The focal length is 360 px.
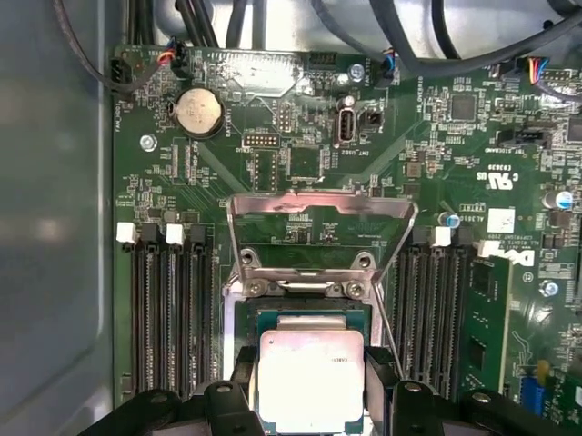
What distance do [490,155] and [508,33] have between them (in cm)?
6.7

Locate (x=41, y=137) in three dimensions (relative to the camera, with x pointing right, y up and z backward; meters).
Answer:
(-0.084, 0.029, -0.120)

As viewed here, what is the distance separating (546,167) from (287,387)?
0.160 meters

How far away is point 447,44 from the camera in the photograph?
0.562 ft

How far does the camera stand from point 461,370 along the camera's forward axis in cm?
17.4

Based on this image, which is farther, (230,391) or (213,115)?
(213,115)

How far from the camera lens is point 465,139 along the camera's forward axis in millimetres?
173

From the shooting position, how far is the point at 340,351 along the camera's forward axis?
0.481 feet

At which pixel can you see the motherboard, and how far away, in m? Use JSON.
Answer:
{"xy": [436, 135], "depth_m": 0.172}

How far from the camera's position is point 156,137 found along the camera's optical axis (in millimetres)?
167

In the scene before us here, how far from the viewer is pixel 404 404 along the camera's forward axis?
0.099 metres

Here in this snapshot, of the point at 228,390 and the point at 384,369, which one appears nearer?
the point at 228,390

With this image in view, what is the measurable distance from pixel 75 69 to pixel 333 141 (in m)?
0.110

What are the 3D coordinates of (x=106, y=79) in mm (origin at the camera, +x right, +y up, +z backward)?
(-74, 58, -144)

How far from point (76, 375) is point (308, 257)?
11.1cm

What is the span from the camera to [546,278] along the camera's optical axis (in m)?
0.179

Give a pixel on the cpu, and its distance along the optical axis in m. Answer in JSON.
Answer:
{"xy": [312, 373], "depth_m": 0.146}

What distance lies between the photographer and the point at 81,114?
14.4 cm

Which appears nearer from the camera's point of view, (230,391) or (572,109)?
(230,391)
